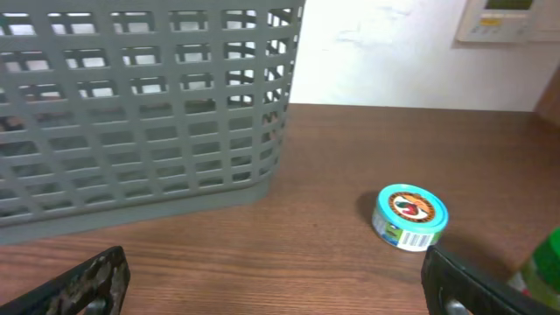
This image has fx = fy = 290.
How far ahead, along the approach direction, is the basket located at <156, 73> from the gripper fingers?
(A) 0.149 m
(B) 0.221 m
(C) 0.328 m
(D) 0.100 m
(A)
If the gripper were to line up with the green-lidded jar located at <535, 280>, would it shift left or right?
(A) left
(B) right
(B)
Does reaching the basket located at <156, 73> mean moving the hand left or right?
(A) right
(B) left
(B)
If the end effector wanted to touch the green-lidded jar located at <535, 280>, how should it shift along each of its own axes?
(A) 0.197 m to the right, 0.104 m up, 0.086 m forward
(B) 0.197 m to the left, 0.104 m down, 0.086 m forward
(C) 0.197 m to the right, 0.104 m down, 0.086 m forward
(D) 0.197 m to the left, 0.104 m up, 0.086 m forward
(C)
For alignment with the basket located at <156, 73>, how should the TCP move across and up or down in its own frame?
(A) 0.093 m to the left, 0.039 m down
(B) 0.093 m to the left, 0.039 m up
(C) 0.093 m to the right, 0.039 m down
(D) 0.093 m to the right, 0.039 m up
(B)
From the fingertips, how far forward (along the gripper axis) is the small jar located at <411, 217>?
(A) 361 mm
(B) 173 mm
(B)
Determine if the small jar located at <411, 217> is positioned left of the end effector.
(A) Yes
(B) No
(B)
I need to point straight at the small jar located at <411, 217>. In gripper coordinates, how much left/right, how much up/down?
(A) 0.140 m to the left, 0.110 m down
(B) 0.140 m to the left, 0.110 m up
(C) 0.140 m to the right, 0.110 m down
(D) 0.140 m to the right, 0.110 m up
(C)
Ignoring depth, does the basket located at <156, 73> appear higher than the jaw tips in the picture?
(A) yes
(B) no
(A)
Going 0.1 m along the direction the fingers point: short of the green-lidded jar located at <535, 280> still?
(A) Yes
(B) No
(B)
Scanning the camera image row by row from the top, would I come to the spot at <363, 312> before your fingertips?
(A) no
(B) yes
(A)
